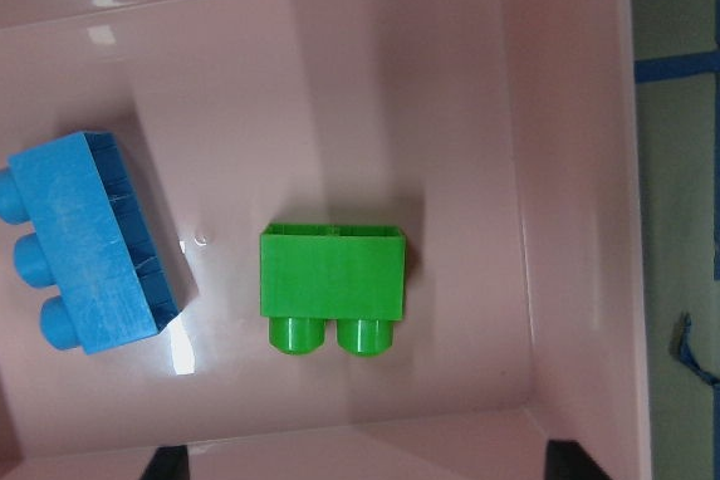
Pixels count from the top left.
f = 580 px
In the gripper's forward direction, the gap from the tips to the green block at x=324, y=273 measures 9.9 cm.
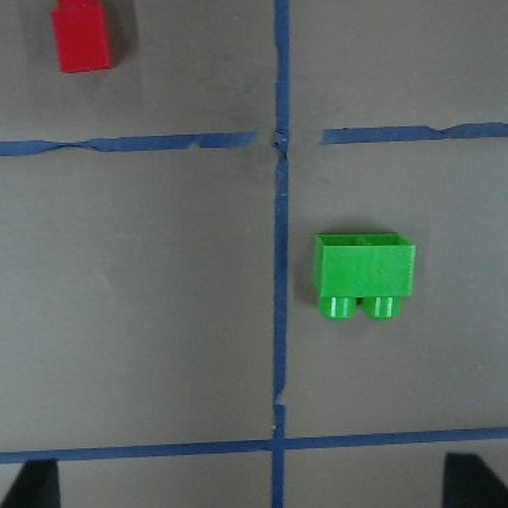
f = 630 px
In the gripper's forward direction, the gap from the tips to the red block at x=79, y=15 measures 24.5 cm.
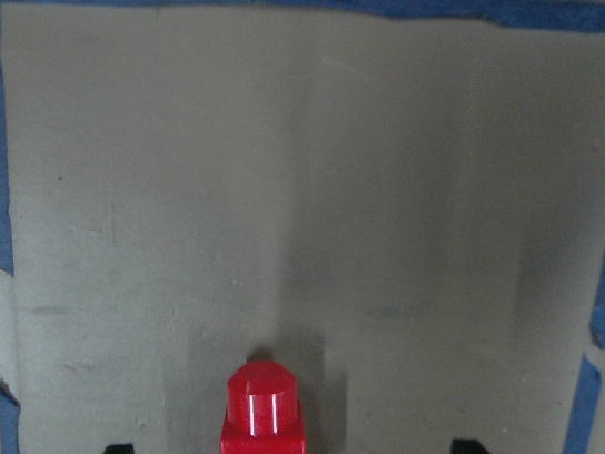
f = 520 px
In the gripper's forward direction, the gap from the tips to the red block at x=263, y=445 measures 2.5 cm.
